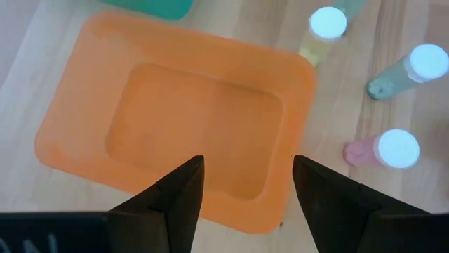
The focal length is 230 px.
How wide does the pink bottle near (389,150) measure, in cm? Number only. 2
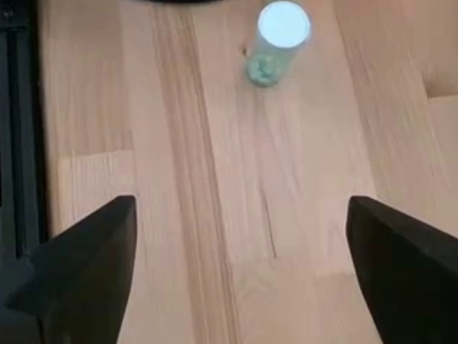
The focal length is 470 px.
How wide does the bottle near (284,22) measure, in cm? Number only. 2
